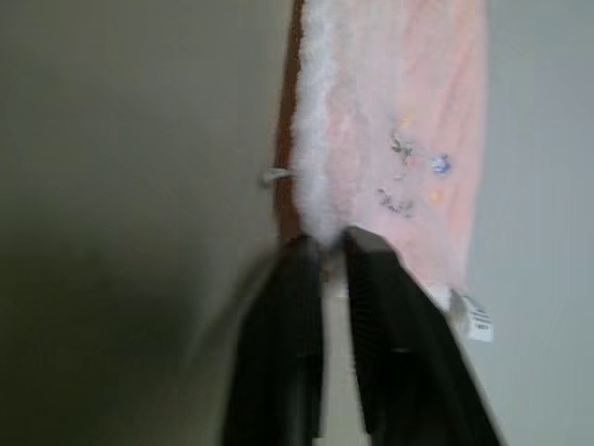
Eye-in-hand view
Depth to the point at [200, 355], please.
about 8.1 centimetres

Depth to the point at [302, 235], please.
about 9.0 centimetres

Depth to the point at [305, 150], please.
about 9.0 centimetres

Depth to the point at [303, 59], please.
about 9.1 centimetres

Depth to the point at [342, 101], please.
about 9.7 centimetres

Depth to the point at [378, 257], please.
about 7.8 centimetres

